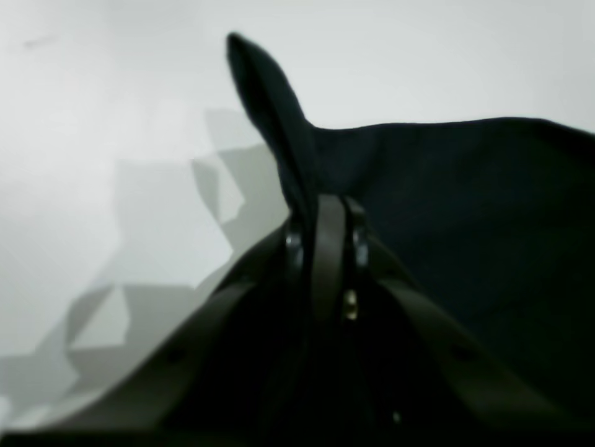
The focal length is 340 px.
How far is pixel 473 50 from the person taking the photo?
7.50 inches

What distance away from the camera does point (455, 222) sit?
154 millimetres

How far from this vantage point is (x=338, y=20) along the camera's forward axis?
7.26 inches

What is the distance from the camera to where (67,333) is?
141 millimetres

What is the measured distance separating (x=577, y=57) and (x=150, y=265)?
273mm

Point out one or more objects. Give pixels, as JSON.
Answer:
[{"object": "t-shirt", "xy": [505, 218]}]

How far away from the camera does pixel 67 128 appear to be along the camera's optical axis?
0.157 m

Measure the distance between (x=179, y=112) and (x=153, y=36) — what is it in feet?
0.138

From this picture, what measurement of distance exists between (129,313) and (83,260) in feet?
0.097

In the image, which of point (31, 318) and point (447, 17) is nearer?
point (31, 318)

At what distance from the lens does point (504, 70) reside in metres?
0.189

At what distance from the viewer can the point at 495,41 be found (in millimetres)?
194

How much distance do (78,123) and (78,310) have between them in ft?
0.269

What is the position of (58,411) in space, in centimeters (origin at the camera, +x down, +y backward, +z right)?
(7.3, -13.5, -9.3)

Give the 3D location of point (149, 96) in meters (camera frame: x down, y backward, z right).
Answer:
(-0.060, -0.164, -0.070)

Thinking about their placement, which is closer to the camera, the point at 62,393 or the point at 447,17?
the point at 62,393

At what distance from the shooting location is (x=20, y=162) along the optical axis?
5.96 inches
